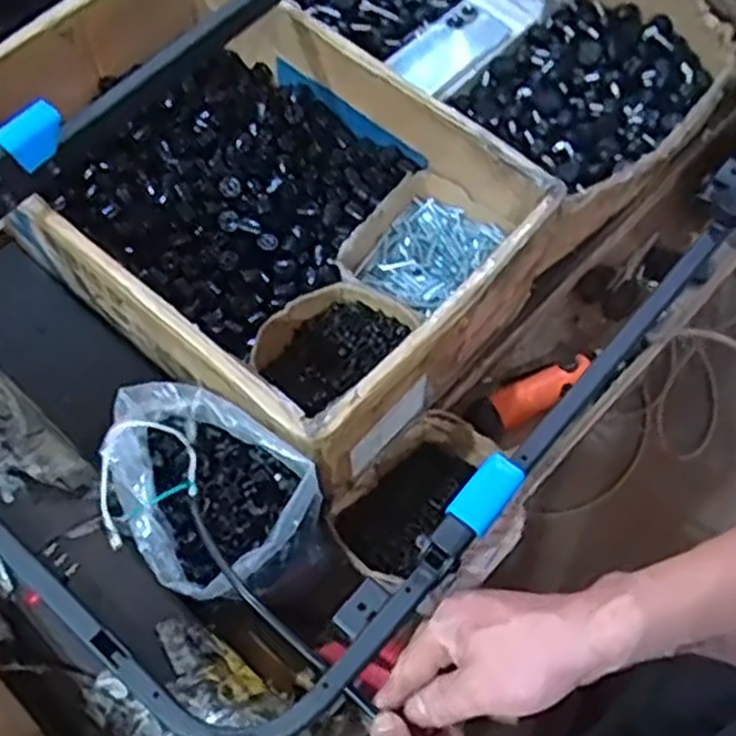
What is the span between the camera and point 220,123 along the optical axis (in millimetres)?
962

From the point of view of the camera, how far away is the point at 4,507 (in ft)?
2.012

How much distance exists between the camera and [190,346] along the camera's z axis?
70.0 cm

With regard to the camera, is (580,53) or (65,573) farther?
(580,53)

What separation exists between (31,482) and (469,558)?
1.205 ft

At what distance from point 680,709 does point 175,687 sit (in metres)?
0.372

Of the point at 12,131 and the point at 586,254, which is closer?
the point at 12,131

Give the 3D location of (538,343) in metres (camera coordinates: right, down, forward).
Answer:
(0.203, -0.030, 1.003)

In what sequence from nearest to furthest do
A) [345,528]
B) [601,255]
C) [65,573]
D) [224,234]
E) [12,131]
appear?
1. [65,573]
2. [12,131]
3. [345,528]
4. [224,234]
5. [601,255]

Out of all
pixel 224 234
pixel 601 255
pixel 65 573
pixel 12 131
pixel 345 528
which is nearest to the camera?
pixel 65 573

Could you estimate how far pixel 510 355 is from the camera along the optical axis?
3.025ft

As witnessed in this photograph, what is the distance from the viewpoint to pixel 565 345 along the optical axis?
3.024 ft

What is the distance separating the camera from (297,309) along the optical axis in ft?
2.735

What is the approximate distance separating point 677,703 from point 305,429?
0.358m

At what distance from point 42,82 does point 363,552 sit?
58.2 cm

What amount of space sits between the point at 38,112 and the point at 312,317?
0.306 meters

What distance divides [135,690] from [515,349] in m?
0.553

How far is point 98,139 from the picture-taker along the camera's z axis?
0.924m

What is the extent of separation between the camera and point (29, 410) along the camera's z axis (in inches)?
26.54

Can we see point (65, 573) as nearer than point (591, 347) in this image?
Yes

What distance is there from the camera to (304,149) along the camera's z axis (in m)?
0.927

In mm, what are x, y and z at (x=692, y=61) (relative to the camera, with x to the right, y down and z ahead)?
(381, -360, 997)

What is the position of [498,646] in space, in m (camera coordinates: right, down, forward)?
(0.075, 0.161, 0.484)
